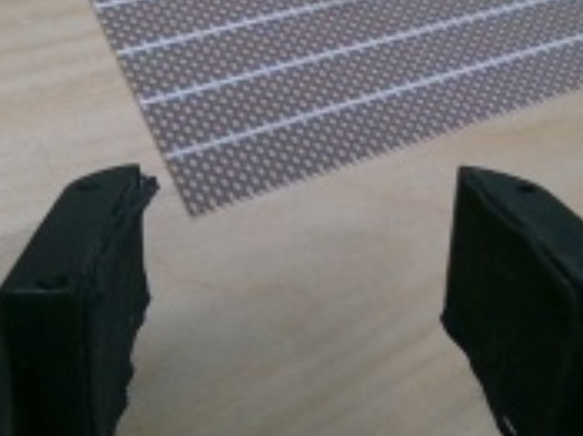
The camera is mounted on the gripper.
Say the depth of pixel (348, 301).
a: 5.2 inches
b: 2.5 inches
-> a
whether pixel (104, 181) is farther from the viewer than pixel (121, 111)
a: Yes
b: No
-> b
What distance separates pixel (324, 184) from the camera?
a: 2.3 inches
b: 3.6 inches
c: 5.6 inches
-> c
Distance of pixel (54, 124) from the lens?
a: 10.9 inches
b: 22.7 inches
c: 5.2 inches
-> c
Give me the depth of pixel (191, 201).
a: 9.9 inches
b: 1.5 inches
c: 5.2 inches
d: 2.8 inches
-> c
